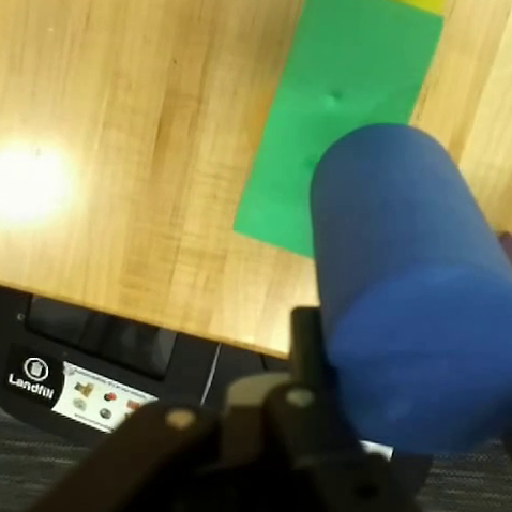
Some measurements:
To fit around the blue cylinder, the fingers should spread 3.5 centimeters.
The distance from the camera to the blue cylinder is 13.4 centimeters.
